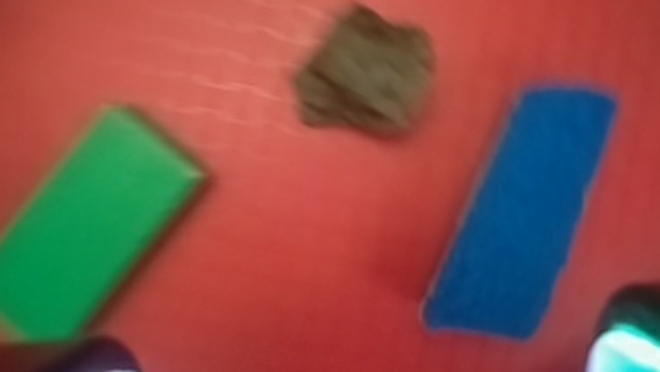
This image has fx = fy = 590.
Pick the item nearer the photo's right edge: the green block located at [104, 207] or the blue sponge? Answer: the blue sponge
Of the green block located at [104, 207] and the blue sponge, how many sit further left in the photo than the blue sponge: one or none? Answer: one
